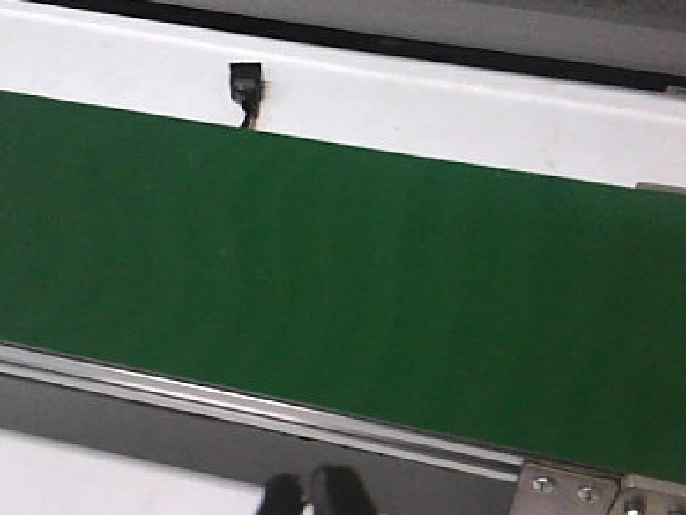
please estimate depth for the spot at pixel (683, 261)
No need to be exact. 15 in.
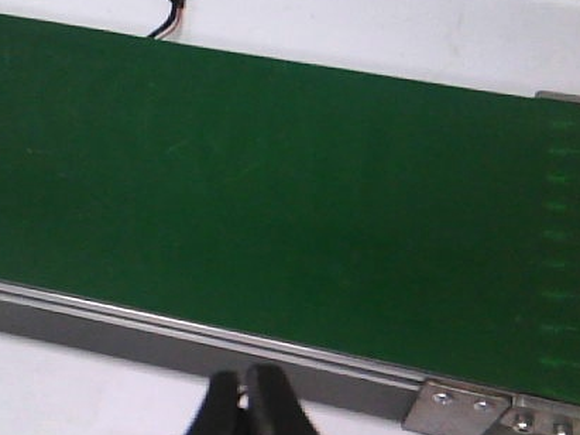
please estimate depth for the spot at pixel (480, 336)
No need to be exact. 11 in.
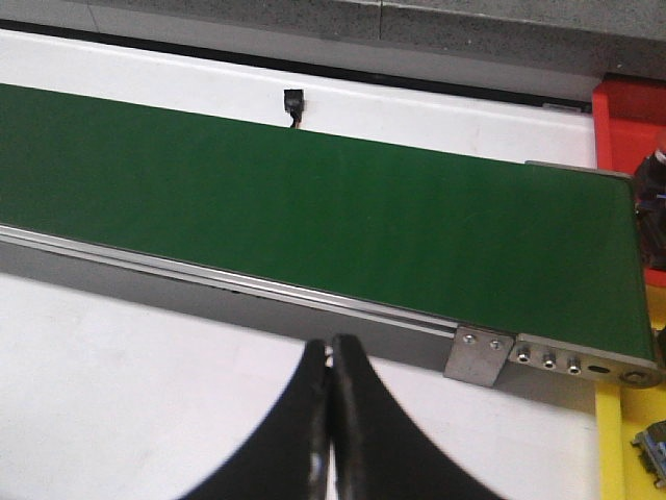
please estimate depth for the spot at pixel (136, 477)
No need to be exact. 13 in.
